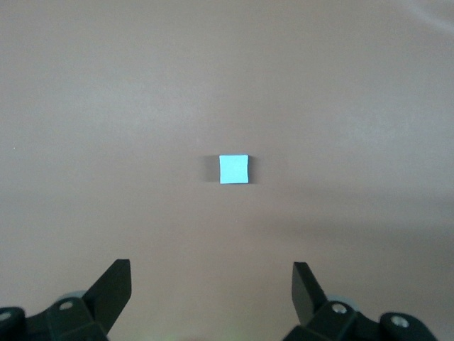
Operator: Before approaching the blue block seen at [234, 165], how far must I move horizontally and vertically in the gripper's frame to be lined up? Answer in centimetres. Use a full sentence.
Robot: To center the blue block seen at [234, 165] on the tool axis, the gripper moves 2.1 centimeters right and 4.2 centimeters up.
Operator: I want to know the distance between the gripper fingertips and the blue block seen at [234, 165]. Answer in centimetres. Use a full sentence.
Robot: The separation between the fingertips and the blue block seen at [234, 165] measures 43.6 centimeters.
